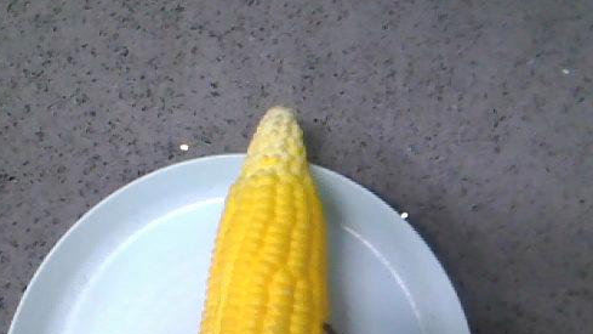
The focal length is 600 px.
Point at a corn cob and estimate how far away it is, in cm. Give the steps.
Location: (266, 298)
Endpoints: (203, 319), (324, 321)
Size in pixels = √((324 − 203)² + (321 − 319)²) = 121 px
Actual size ≈ 4.4 cm
Depth = focal length × actual size ÷ size in pixels = 600 × 4.4 ÷ 121 = 21.8 cm
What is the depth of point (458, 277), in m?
0.256
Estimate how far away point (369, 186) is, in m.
0.267
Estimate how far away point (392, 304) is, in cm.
24.8
